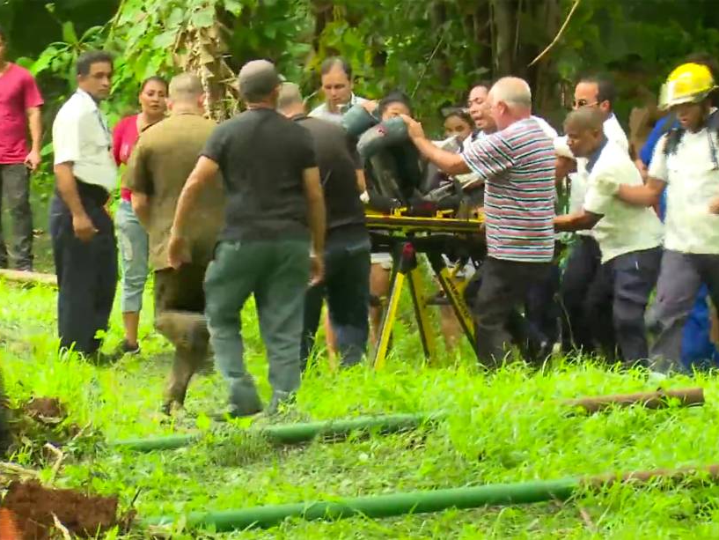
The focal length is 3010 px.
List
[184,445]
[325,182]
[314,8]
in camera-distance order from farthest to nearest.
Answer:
1. [314,8]
2. [325,182]
3. [184,445]

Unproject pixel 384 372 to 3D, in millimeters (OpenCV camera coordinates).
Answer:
(135, 561, 16563)

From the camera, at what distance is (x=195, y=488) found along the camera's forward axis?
12.0 meters

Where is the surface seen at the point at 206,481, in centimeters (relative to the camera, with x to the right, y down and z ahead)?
(-63, 87, 1237)

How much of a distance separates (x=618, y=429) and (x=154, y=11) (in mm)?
8768

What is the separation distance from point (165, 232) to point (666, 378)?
2652mm

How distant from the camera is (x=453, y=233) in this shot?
17000 millimetres

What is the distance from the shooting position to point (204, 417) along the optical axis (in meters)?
13.6

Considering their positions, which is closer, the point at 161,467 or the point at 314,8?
the point at 161,467

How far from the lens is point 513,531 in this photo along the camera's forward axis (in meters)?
11.2

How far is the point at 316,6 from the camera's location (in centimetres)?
2477

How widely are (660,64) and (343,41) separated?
436 centimetres

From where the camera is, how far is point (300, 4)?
23.4 m

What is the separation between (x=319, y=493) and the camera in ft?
38.3

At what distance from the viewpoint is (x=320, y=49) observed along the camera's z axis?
25.2m

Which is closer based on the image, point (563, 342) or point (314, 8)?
point (563, 342)

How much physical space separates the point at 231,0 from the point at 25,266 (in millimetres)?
5491

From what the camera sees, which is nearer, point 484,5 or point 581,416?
point 581,416

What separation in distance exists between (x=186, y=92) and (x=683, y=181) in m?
2.66

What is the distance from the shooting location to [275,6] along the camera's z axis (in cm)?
2200

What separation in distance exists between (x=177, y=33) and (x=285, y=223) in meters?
7.74

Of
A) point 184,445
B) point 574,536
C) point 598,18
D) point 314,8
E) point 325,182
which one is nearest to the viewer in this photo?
point 574,536

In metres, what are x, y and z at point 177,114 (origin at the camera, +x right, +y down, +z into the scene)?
(-0.94, -0.80, 15.46)
